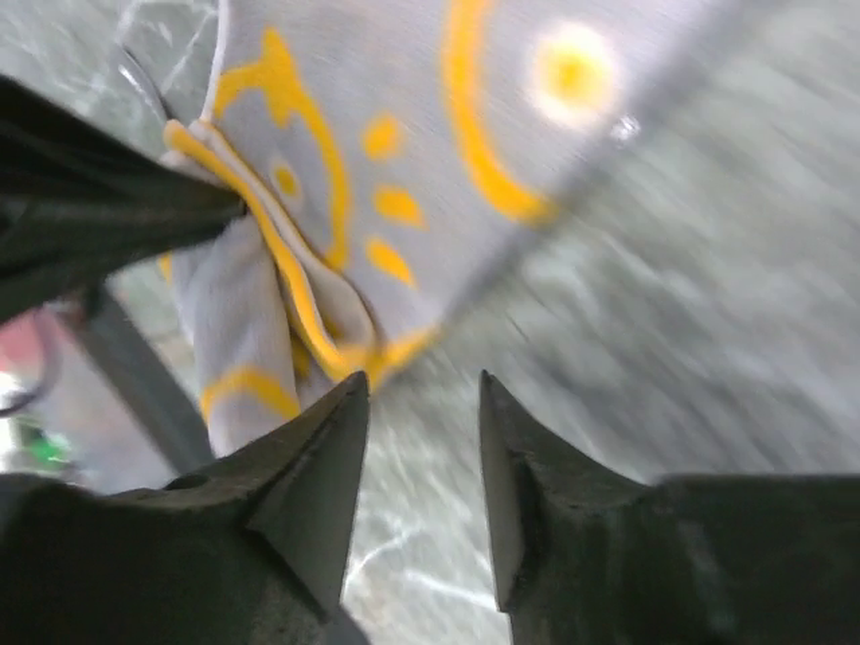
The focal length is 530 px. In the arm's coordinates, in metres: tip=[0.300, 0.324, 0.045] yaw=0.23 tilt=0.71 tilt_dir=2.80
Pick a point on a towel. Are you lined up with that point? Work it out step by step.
Towel: at (398, 140)
Where the gripper would land if lowered straight down: (481, 339)
Offset right in the image ≈ -0.024 m
Offset up in the image ≈ 0.060 m
Image right, in the arm's axes = (cos(yaw), sin(yaw)) = (cos(0.23), sin(0.23)) = (0.974, 0.228)
Image up, in the arm's axes = (-sin(yaw), cos(yaw)) = (-0.228, 0.974)
Move = offset right * image right + offset up * image up = -0.024 * (0.974, 0.228) + 0.060 * (-0.228, 0.974) = (-0.037, 0.053) m
Target = tip + move = (0.300, 0.324) + (-0.037, 0.053) = (0.263, 0.377) m
Length of the move = sqrt((-0.037)^2 + 0.053^2) = 0.065 m
Lined up (within 0.02 m)? 0.065 >= 0.02, so no
